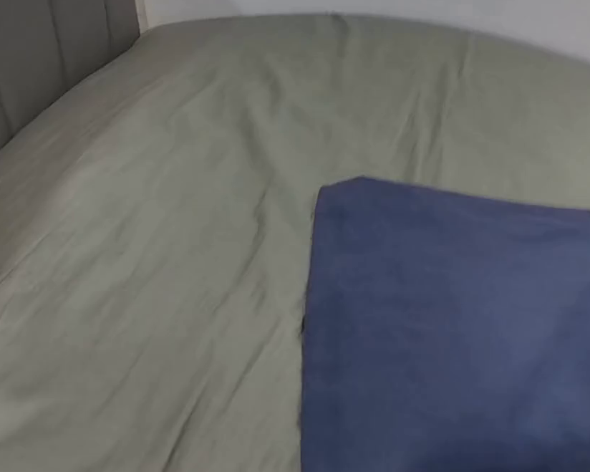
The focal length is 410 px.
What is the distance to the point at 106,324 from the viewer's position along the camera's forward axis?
246mm

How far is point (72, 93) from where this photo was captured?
602mm

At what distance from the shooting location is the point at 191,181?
1.158ft

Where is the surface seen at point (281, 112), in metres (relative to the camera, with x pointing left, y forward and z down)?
(0.018, 0.442, -0.135)

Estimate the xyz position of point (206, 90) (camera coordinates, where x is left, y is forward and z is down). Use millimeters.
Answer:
(117, 511, -189)

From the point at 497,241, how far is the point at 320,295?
14.3cm

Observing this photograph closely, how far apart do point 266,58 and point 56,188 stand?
0.354 metres

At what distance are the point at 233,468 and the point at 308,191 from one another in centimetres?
21.7

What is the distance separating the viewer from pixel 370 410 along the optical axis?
0.190m

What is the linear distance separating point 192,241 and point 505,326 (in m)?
0.222

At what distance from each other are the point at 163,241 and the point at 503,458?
0.266 meters

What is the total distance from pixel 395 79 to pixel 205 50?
0.330 metres

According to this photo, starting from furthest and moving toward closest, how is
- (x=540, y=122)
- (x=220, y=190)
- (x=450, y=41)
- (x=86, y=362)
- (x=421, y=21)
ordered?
(x=421, y=21), (x=450, y=41), (x=540, y=122), (x=220, y=190), (x=86, y=362)

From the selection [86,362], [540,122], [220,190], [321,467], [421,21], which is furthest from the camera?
[421,21]

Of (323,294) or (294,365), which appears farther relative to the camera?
(323,294)

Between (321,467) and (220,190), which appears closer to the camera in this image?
(321,467)

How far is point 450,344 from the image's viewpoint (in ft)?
0.707

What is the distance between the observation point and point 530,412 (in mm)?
178

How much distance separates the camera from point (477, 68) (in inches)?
22.94

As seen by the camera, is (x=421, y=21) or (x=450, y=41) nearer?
(x=450, y=41)

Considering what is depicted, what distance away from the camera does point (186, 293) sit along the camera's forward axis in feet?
0.850

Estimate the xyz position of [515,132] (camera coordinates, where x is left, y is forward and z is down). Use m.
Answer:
(-0.240, 0.414, -0.130)

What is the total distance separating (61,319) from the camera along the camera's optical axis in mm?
253
